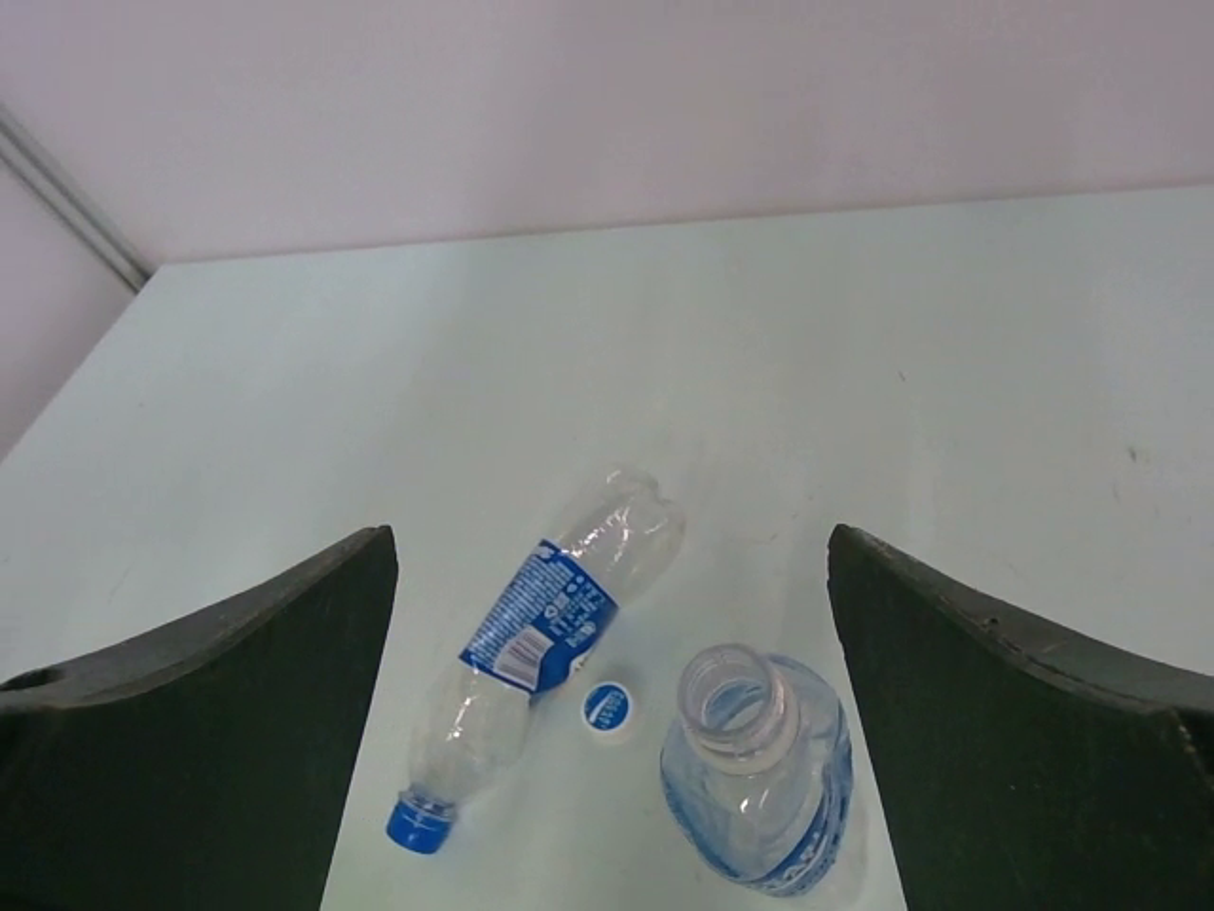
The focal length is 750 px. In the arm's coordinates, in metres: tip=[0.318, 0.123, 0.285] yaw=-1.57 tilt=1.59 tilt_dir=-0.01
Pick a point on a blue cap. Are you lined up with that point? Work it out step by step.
Blue cap: pixel (420, 824)
Spot straight below the gripper: (683, 684)
Offset right in the picture ≈ -0.171 m
Offset up in the picture ≈ 0.017 m (as if seen from straight overhead; perspective puts the point's pixel below the landing spot)
Picture right, in the arm's axes = (cos(yaw), sin(yaw)) = (cos(-1.57), sin(-1.57)) = (0.001, -1.000)
Picture up, in the arm's axes = (-sin(yaw), cos(yaw)) = (1.000, 0.001)
Move = offset right * picture right + offset up * picture up = -0.171 * (0.001, -1.000) + 0.017 * (1.000, 0.001) = (0.017, 0.171) m
Goal = tip + move = (0.318, 0.123) + (0.017, 0.171) = (0.335, 0.294) m
Distance to move = sqrt(0.017^2 + 0.171^2) = 0.172 m
Lined up (within 0.02 m)? 0.172 >= 0.02, so no
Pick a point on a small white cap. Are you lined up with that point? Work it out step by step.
Small white cap: pixel (609, 706)
Spot straight below the gripper: (683, 684)
Offset right in the picture ≈ -0.075 m
Offset up in the picture ≈ 0.072 m (as if seen from straight overhead; perspective puts the point's pixel below the landing spot)
Picture right, in the arm's axes = (cos(yaw), sin(yaw)) = (cos(-1.57), sin(-1.57)) = (0.001, -1.000)
Picture up, in the arm's axes = (-sin(yaw), cos(yaw)) = (1.000, 0.001)
Move = offset right * picture right + offset up * picture up = -0.075 * (0.001, -1.000) + 0.072 * (1.000, 0.001) = (0.072, 0.075) m
Goal = tip + move = (0.318, 0.123) + (0.072, 0.075) = (0.390, 0.198) m
Distance to move = sqrt(0.072^2 + 0.075^2) = 0.104 m
Lined up (within 0.02 m)? 0.104 >= 0.02, so no
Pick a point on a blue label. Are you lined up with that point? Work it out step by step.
Blue label: pixel (554, 612)
Spot straight below the gripper: (683, 684)
Offset right in the picture ≈ -0.093 m
Offset up in the picture ≈ 0.110 m
Picture right, in the arm's axes = (cos(yaw), sin(yaw)) = (cos(-1.57), sin(-1.57)) = (0.001, -1.000)
Picture up, in the arm's axes = (-sin(yaw), cos(yaw)) = (1.000, 0.001)
Move = offset right * picture right + offset up * picture up = -0.093 * (0.001, -1.000) + 0.110 * (1.000, 0.001) = (0.110, 0.093) m
Goal = tip + move = (0.318, 0.123) + (0.110, 0.093) = (0.428, 0.216) m
Distance to move = sqrt(0.110^2 + 0.093^2) = 0.144 m
Lined up (within 0.02 m)? 0.144 >= 0.02, so no
